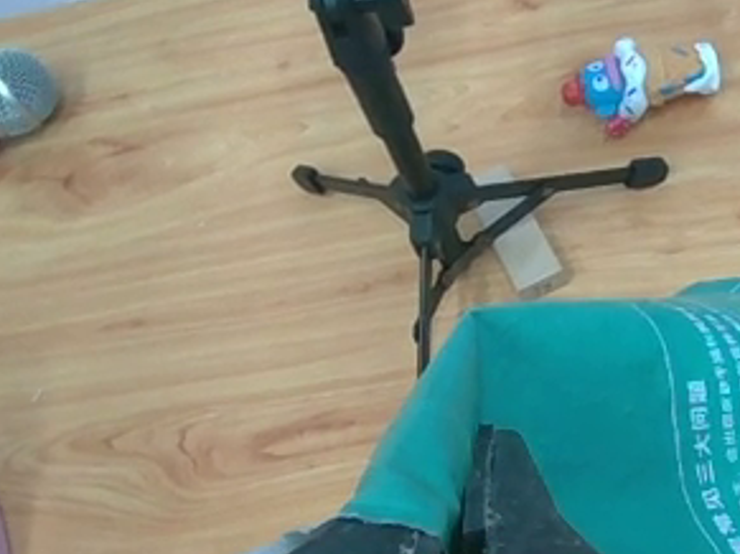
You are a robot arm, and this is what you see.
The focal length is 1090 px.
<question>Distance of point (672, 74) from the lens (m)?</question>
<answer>About 0.545 m.</answer>
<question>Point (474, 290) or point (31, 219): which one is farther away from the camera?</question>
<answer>Looks like point (31, 219).</answer>
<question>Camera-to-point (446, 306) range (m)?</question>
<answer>Around 0.545 m.</answer>
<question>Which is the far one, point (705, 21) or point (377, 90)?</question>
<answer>It would be point (705, 21).</answer>
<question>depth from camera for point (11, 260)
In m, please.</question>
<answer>I'd estimate 0.656 m.</answer>
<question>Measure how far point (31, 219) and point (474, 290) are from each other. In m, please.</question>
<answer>approx 0.279 m</answer>
